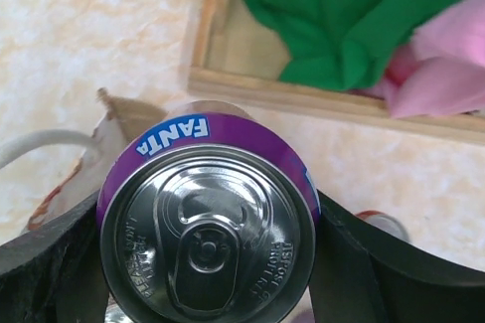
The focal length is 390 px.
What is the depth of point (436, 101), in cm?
39.7
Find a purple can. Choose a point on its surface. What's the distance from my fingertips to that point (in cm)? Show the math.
Where the fingertips would meet: pixel (213, 191), depth: about 14.9 cm
Purple can: pixel (209, 210), depth: about 10.4 cm
Forward = object depth - fingertip depth = 10.4 - 14.9 = -4.5 cm
Right of the fingertips: about 0.0 cm
Down from the fingertips: about -0.1 cm
Distance = sqrt(forward^2 + right^2 + down^2) = sqrt((-4.5)^2 + 0.0^2 + (-0.1)^2) = 4.5 cm
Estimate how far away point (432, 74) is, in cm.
37.0
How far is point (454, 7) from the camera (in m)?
0.23
